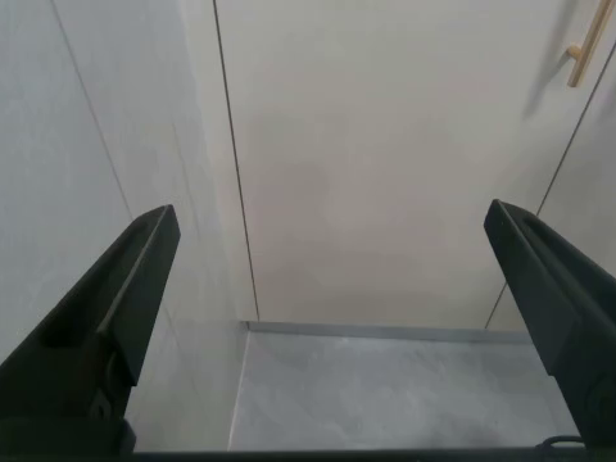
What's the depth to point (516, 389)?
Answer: I'd say 762 mm.
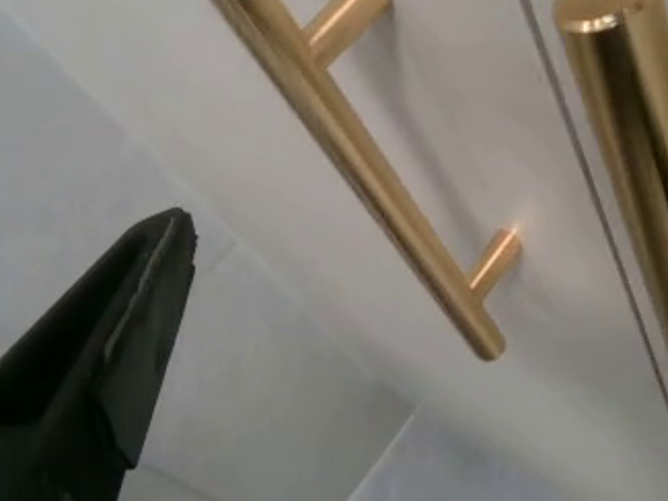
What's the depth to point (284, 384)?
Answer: I'd say 734 mm.
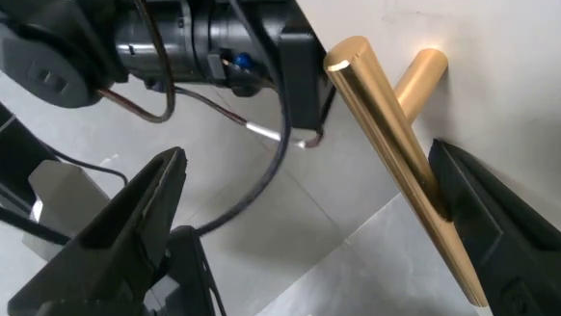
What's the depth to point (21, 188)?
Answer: I'd say 357 mm.
